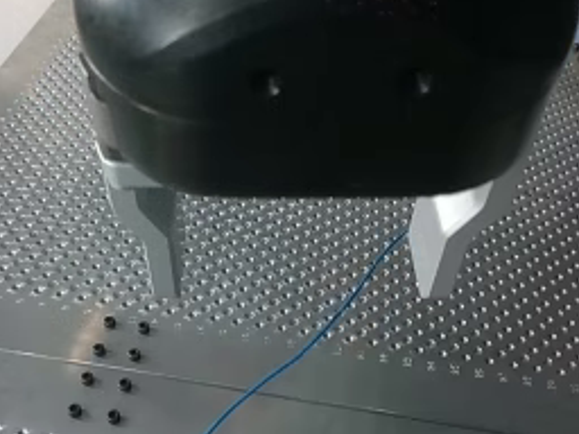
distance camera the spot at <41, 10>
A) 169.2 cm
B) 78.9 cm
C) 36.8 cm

A)

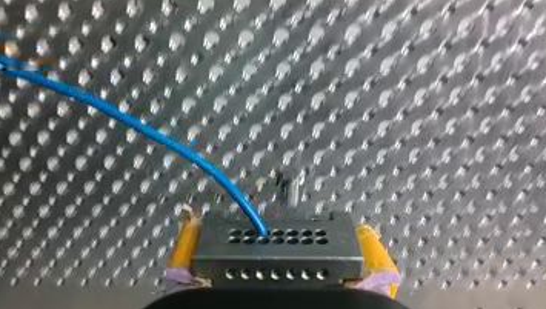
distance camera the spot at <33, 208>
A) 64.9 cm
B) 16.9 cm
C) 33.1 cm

C)

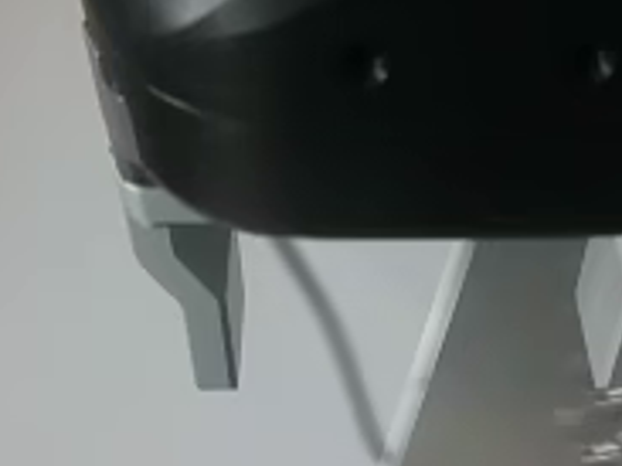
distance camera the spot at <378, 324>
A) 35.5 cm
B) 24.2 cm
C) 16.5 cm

A)

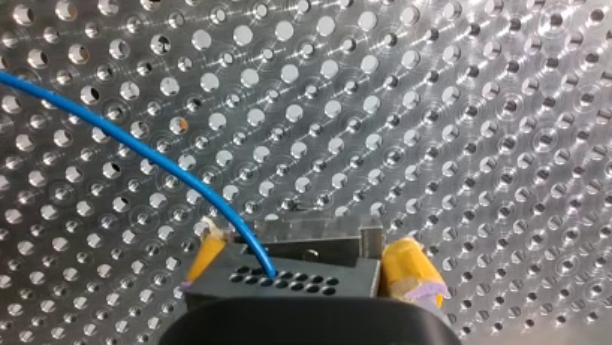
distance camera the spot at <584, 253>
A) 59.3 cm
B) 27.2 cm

B)

